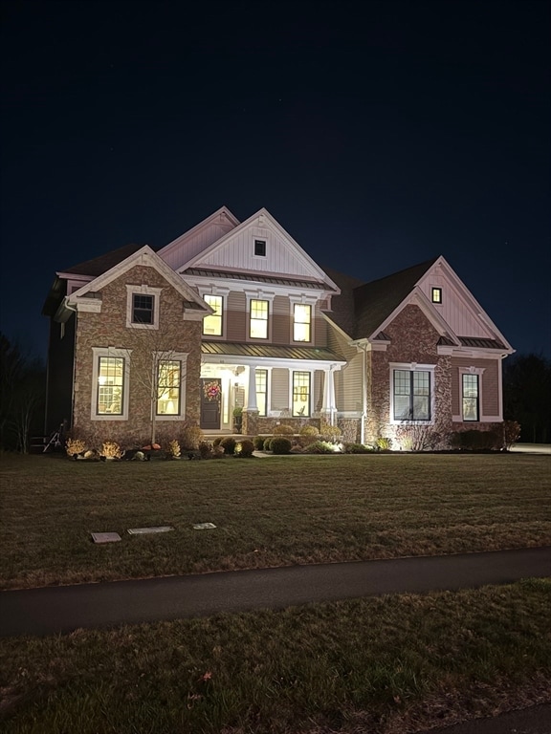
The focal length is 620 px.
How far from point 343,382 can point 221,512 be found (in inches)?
675

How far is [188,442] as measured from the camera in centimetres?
2203

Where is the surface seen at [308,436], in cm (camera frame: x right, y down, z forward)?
(125, 262, 2359)

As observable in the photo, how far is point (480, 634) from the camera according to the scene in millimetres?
5555

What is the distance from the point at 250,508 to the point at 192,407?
461 inches

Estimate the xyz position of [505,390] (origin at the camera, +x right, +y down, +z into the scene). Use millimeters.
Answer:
(18514, 1886, 50188)

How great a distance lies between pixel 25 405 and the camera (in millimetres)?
27656

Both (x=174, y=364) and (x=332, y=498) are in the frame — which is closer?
(x=332, y=498)

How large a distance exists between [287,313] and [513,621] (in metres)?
22.0

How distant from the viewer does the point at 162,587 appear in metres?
6.85

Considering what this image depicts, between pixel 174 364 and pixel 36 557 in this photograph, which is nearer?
pixel 36 557

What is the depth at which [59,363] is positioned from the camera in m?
26.1

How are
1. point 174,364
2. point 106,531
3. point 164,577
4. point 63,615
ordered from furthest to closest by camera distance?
point 174,364 > point 106,531 > point 164,577 > point 63,615

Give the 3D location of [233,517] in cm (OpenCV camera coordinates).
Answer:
(-70, 252, 1043)

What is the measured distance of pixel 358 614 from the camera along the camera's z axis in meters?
5.96

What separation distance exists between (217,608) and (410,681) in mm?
2299

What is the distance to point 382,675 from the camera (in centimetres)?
456

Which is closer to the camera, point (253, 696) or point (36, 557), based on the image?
point (253, 696)

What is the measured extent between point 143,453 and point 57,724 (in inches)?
655

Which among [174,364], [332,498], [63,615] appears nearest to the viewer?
[63,615]

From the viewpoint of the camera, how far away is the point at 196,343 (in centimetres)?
2306

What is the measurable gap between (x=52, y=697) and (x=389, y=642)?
267cm

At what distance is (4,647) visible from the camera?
5016 mm
